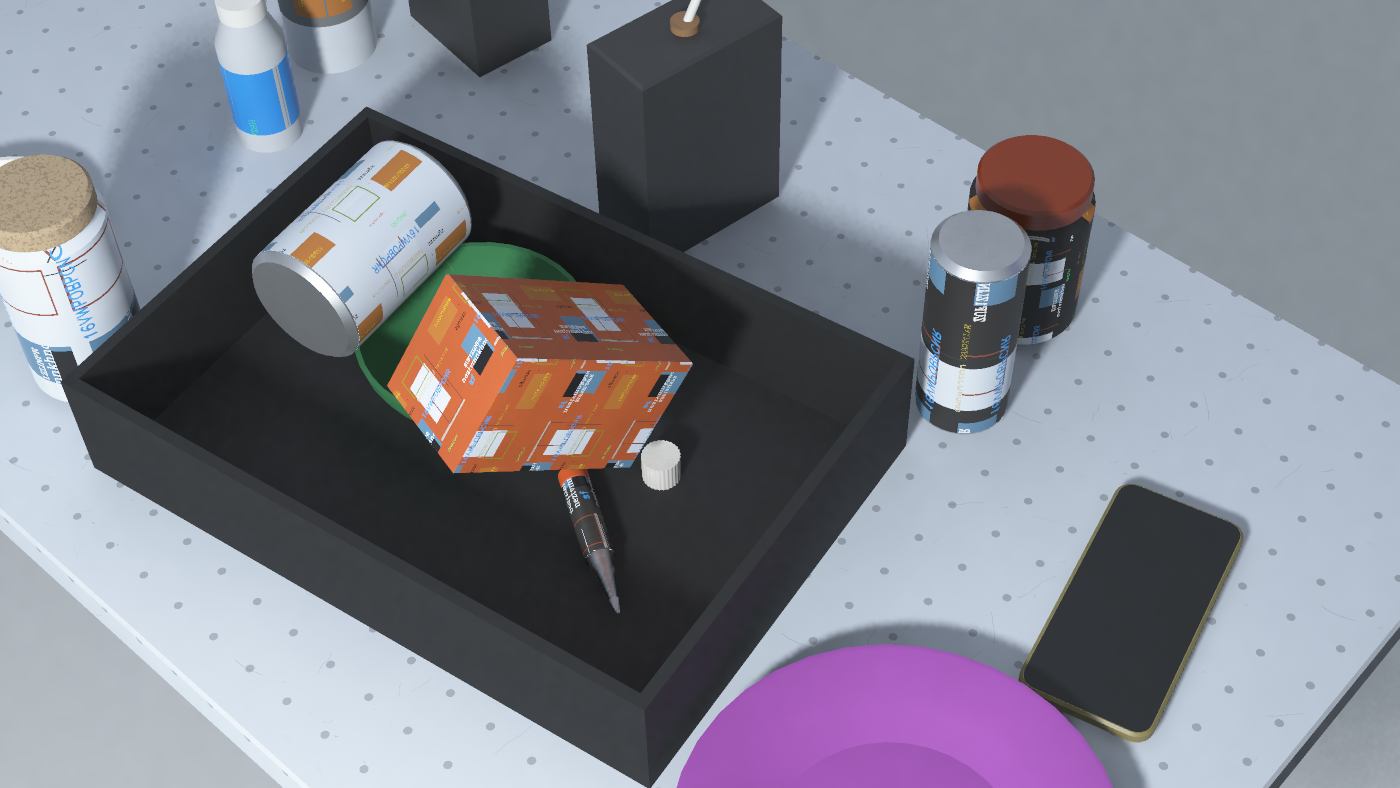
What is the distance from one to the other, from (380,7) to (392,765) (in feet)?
1.970

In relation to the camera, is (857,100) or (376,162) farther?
(857,100)

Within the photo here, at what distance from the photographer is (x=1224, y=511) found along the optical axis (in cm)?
111.8

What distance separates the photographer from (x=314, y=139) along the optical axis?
4.341ft

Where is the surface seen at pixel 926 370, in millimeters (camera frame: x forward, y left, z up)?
(1130, -126, 13)

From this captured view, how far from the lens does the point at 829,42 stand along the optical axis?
277.3cm

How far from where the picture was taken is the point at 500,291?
101.5 cm

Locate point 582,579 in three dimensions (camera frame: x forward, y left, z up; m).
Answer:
(1.092, 0.063, -0.100)

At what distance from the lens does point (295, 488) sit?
1.134 metres

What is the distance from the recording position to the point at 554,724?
1026 mm

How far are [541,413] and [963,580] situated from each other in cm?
25.2

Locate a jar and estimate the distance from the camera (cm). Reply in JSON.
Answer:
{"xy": [1049, 218], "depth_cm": 111.6}

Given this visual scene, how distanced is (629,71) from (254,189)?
295mm

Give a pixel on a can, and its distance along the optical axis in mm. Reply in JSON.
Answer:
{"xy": [971, 320], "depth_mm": 1077}

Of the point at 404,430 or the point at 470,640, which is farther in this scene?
the point at 404,430

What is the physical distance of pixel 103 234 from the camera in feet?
3.632

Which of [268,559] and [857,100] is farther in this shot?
[857,100]

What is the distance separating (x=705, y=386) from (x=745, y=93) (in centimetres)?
17.4

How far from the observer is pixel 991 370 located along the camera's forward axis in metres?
1.111
